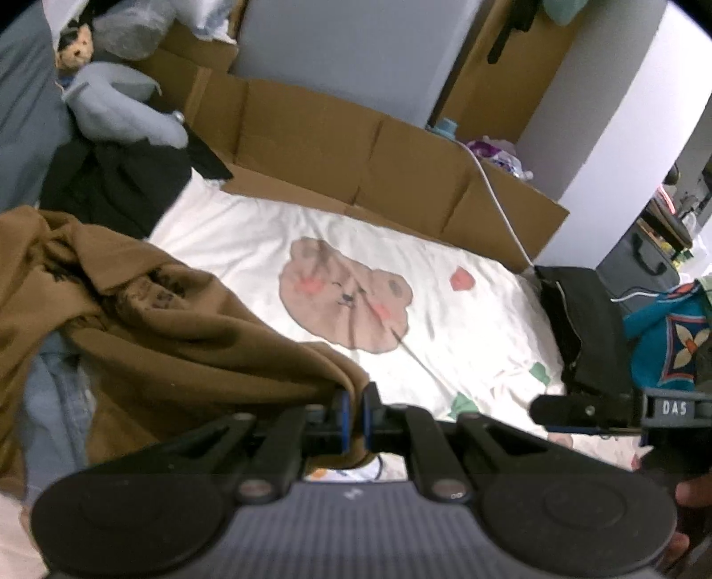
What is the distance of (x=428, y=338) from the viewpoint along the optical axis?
50.4 centimetres

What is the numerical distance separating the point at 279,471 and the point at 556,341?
2.252 feet

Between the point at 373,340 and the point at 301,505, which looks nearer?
the point at 301,505

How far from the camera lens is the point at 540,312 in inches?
24.94

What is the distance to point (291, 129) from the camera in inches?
24.47

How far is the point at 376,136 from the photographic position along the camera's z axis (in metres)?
0.59

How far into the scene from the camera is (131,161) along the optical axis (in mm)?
396

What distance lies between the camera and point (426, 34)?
1.587ft

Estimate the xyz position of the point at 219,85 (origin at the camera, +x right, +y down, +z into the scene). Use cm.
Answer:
(-30.2, -48.8, 56.2)

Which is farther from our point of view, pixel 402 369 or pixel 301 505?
pixel 402 369

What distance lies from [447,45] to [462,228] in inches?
15.69

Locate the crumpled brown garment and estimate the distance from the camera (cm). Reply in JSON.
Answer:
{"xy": [177, 329], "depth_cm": 16.6}

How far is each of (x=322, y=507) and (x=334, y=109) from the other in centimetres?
67.8

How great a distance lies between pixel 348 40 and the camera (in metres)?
0.53

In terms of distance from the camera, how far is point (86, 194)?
37.0 cm

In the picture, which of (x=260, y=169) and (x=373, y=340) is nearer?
(x=373, y=340)

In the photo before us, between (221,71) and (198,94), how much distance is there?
75 millimetres

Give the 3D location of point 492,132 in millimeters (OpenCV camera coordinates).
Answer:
(359, -465, 738)
